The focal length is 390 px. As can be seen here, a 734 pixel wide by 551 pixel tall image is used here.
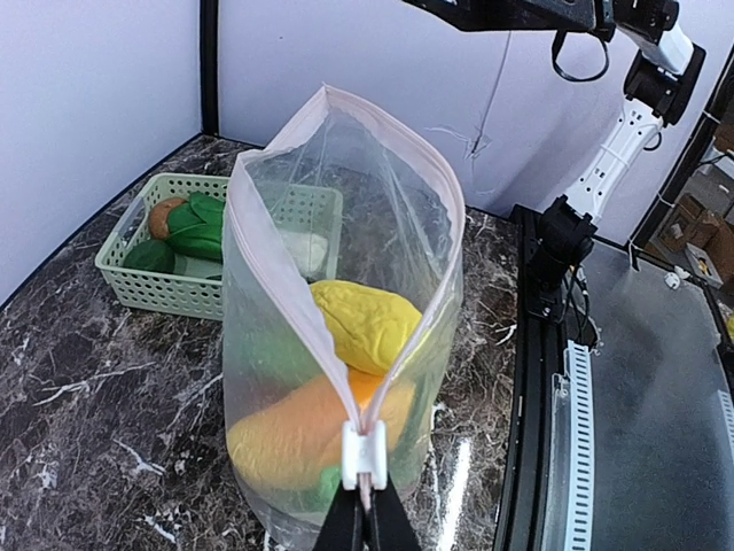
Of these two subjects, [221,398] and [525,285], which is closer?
[221,398]

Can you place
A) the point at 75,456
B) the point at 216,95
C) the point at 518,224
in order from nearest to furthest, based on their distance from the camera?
the point at 75,456 < the point at 518,224 < the point at 216,95

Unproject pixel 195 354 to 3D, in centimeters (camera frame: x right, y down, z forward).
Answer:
(-19.2, 9.1, 43.5)

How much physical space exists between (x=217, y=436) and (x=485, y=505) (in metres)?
0.293

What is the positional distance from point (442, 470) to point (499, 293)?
30.1cm

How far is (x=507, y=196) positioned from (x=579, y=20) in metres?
0.654

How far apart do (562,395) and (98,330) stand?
2.016ft

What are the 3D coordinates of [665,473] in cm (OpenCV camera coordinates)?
(43.0, 27.3, 38.2)

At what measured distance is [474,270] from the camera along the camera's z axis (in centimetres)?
61.1

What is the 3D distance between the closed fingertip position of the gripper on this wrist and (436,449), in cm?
34.3

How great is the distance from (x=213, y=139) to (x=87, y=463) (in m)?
0.689

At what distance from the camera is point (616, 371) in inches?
19.68

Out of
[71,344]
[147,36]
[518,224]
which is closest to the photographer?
[71,344]

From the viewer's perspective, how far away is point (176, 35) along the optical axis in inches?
24.63

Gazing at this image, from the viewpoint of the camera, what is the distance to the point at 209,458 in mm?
353

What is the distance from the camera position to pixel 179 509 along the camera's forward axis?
310 mm

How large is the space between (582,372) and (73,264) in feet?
2.526

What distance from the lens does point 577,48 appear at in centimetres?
53.2

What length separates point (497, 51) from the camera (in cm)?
58.8

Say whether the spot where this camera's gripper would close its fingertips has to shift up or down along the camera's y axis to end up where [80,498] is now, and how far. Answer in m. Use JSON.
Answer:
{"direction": "down", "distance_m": 0.171}

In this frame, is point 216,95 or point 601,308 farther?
point 216,95

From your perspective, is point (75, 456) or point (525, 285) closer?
point (75, 456)

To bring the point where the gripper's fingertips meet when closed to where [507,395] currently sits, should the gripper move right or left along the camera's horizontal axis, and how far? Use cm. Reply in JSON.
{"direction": "right", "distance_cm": 18.6}

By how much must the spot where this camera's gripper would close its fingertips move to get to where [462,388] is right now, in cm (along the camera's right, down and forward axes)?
(12.6, 8.2, 36.5)

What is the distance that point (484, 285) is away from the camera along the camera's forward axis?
59.1 cm

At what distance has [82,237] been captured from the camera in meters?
0.532

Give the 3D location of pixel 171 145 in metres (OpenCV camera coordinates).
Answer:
(-0.403, -0.286, 0.756)
